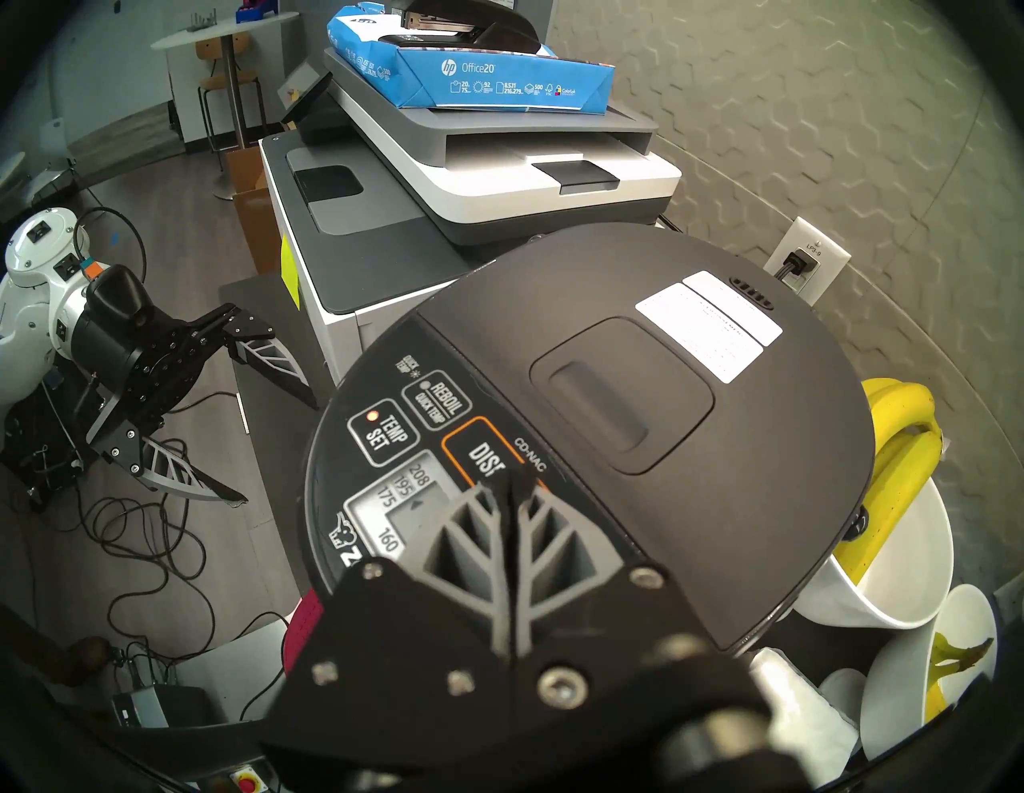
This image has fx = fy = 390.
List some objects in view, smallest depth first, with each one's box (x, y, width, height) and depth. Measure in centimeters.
1. cardboard box: [328, 3, 286, 111], 29.3 cm
2. black stapler: [380, 0, 161, 55], 33.0 cm
3. white wall outlet: [764, 217, 86, 88], 37.6 cm
4. black power plug: [774, 249, 43, 32], 37.9 cm
5. white printer: [260, 48, 421, 335], 37.9 cm
6. yellow sticky note: [280, 237, 20, 72], 46.7 cm
7. cardboard box: [226, 146, 55, 128], 155.7 cm
8. wooden chair: [195, 32, 73, 139], 193.9 cm

